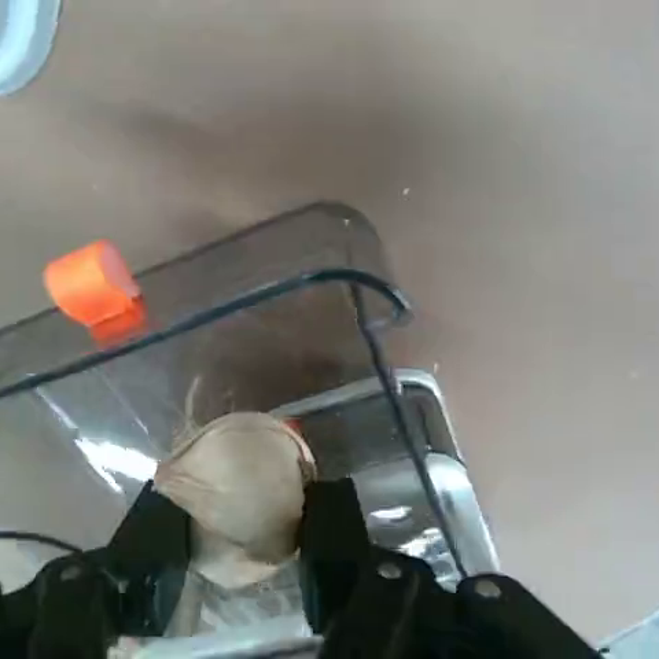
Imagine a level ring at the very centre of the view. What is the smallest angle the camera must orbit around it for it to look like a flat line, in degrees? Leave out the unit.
54
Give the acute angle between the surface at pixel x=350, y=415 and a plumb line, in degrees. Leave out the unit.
4
